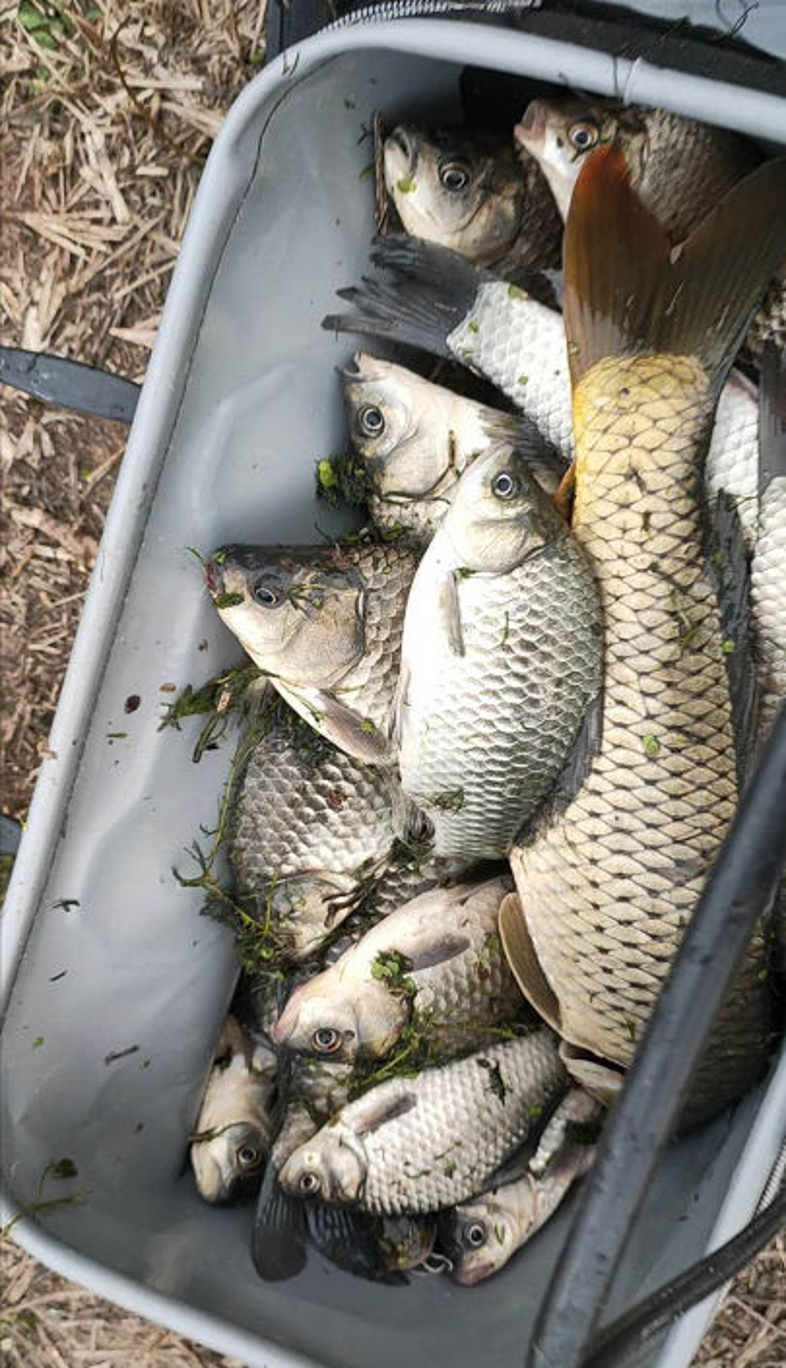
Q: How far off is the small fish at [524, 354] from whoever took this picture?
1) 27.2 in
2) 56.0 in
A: 1
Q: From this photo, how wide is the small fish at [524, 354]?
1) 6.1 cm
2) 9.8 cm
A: 1
